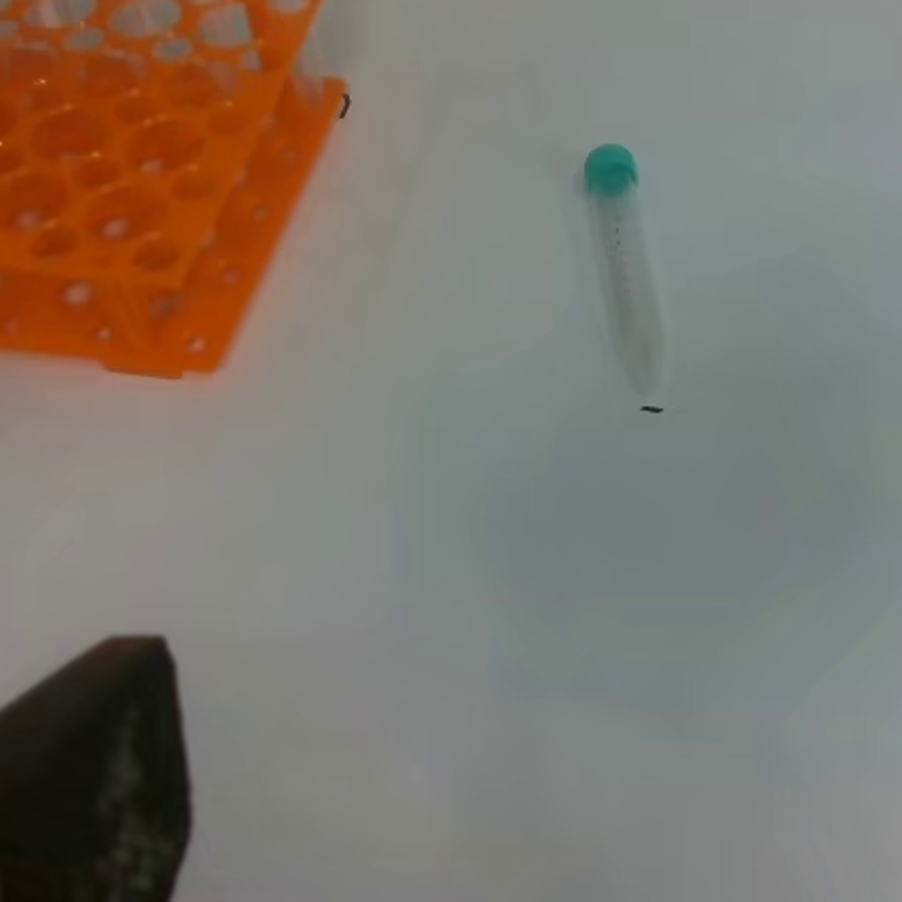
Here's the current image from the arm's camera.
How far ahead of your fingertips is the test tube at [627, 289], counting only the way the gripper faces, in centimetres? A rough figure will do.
39 centimetres.
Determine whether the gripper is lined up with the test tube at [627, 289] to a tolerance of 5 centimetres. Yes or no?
No.
